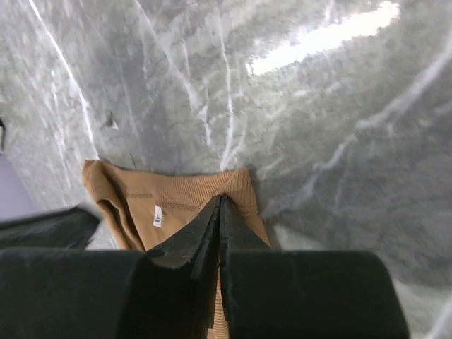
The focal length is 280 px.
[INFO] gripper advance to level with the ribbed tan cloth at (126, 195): 0.05 meters
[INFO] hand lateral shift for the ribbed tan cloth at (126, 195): left 0.08 meters
